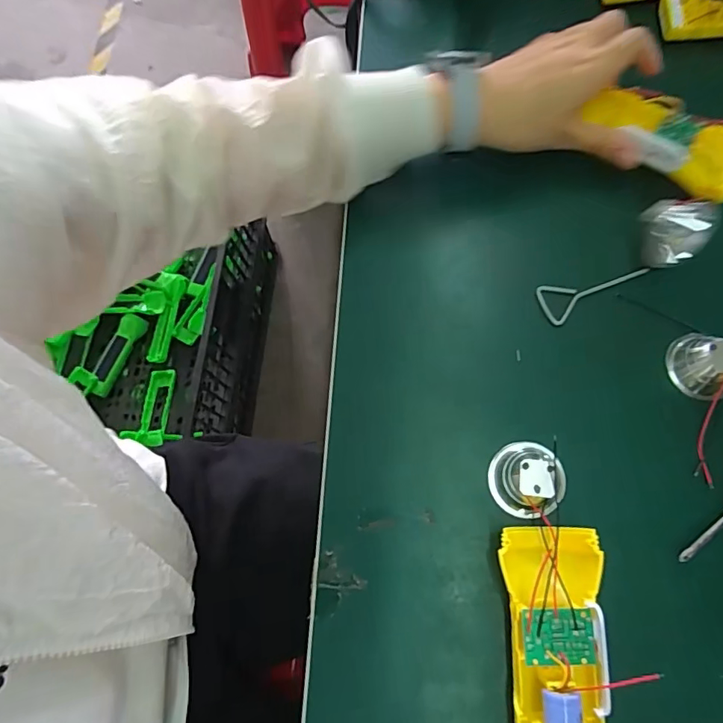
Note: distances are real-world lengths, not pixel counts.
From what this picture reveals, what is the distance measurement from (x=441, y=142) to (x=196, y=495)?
319 mm

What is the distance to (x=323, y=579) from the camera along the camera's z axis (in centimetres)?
26.7

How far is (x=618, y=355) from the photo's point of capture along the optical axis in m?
0.299

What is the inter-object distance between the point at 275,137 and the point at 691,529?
326 mm

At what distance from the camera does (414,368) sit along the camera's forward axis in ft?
1.010

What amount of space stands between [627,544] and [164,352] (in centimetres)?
87.1

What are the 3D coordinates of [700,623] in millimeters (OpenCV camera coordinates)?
(185, 143, 241)

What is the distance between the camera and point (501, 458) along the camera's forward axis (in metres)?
0.279

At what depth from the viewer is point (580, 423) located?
0.937ft

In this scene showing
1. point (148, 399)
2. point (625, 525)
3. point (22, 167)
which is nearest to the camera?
point (22, 167)

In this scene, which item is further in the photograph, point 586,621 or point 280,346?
point 280,346

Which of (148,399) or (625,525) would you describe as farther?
(148,399)

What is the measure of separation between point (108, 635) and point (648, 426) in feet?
1.026

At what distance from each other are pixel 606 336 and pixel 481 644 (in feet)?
0.663

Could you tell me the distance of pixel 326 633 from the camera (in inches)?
10.10

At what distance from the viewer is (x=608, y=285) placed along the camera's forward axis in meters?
0.317

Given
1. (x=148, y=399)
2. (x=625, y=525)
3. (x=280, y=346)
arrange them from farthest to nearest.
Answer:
(x=280, y=346) → (x=148, y=399) → (x=625, y=525)

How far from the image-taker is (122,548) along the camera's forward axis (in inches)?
8.72

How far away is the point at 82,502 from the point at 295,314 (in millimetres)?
985

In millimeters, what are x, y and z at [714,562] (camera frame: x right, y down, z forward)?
(198, 113, 249)

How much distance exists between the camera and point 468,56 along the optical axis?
0.296m

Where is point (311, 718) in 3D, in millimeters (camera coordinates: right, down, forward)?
(-25, 183, 240)

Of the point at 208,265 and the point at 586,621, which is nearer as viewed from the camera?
the point at 586,621
